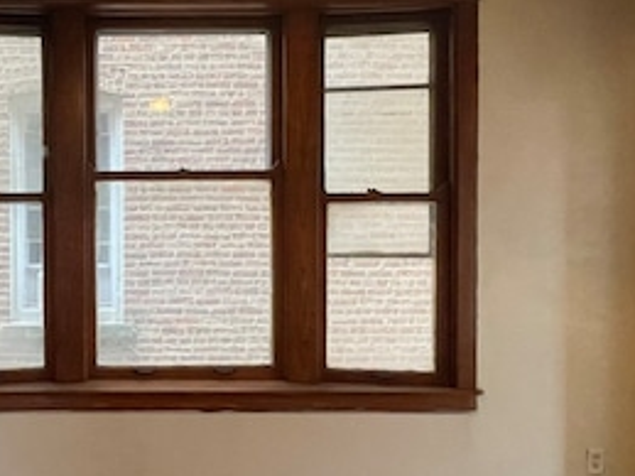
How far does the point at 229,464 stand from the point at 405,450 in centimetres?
69

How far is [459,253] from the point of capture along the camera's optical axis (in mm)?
3159

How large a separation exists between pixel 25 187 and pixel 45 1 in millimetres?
737

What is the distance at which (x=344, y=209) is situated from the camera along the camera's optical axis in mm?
3200

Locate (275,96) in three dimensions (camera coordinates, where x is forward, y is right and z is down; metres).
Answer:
(3.13, -0.19, -0.58)

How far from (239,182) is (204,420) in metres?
0.96

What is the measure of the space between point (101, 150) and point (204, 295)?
728 mm

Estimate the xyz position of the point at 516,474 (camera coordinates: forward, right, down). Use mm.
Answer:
(3240, 731, 922)

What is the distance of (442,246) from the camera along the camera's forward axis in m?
3.22

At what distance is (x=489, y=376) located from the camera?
3.20 meters

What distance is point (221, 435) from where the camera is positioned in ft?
9.78

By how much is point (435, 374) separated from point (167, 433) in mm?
1094

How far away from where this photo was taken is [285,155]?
10.1 feet

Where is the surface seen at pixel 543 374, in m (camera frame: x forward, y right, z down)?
(3.25, 0.83, 0.53)

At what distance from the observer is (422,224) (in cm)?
325

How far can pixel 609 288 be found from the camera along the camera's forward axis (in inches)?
129

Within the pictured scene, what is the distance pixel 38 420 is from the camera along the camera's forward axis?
2814mm

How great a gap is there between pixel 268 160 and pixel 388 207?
520 mm
